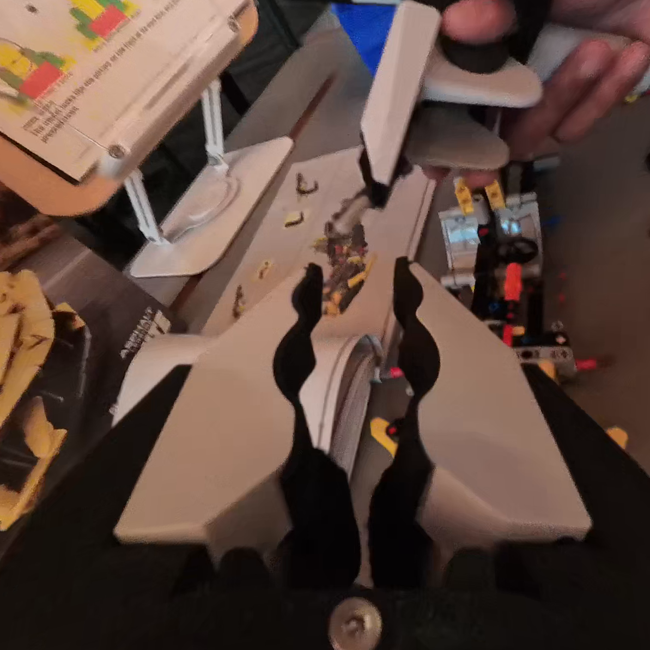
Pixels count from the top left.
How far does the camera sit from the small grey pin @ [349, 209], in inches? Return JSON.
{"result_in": 15.7}
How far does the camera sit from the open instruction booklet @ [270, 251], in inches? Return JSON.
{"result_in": 16.7}
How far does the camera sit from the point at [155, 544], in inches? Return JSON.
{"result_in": 2.6}
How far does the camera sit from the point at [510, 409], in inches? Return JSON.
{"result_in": 3.2}
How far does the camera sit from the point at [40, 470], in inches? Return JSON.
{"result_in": 12.7}
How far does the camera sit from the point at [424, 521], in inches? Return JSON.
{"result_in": 2.9}
